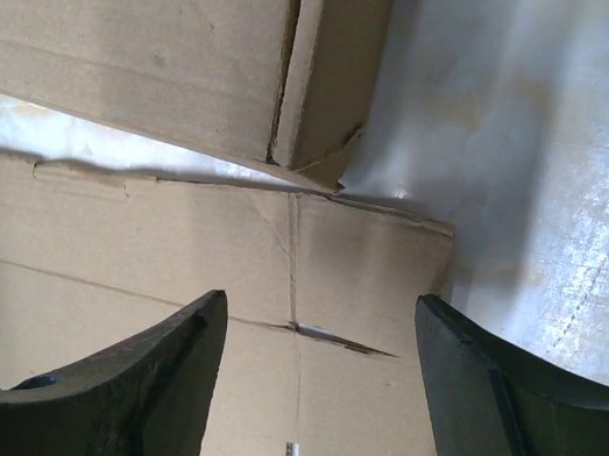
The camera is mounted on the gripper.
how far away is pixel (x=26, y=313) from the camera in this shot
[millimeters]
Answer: approx. 253 mm
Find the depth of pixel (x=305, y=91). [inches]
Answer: approx. 3.7 in
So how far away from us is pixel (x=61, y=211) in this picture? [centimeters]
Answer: approx. 21.7 cm
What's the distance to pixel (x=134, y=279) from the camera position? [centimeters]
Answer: approx. 21.3 cm
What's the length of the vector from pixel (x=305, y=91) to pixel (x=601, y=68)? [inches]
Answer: approx. 3.4 in
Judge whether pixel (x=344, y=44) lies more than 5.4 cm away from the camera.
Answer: yes
